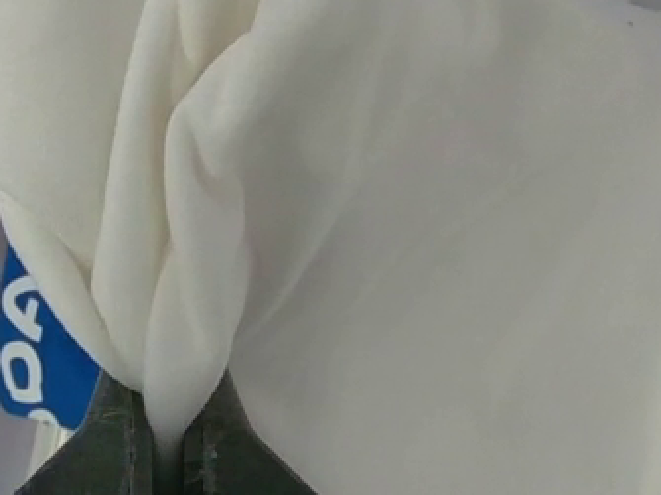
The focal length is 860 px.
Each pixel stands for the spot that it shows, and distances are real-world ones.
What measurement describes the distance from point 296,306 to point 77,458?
6.6 cm

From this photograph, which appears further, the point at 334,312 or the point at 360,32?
the point at 334,312

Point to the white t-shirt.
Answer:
[435,243]

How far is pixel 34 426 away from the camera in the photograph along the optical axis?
19.46 inches

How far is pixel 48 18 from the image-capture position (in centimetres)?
11.3

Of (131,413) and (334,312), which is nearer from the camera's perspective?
(131,413)

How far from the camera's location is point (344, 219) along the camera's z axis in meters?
0.15

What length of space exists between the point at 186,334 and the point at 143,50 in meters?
0.04

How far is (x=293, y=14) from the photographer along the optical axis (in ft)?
0.40

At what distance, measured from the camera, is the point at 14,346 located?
0.37m

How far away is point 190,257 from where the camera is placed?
11.2 cm

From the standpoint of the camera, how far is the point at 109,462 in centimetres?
9.0

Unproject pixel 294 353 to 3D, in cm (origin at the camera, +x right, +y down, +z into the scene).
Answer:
(-0.7, 1.9, 15.6)

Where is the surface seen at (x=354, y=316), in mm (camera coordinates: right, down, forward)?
(4, 14, 170)

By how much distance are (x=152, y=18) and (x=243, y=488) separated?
0.06m

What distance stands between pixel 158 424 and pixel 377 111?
0.07 meters

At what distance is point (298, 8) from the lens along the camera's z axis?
0.12 meters

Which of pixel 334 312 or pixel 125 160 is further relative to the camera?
pixel 334 312
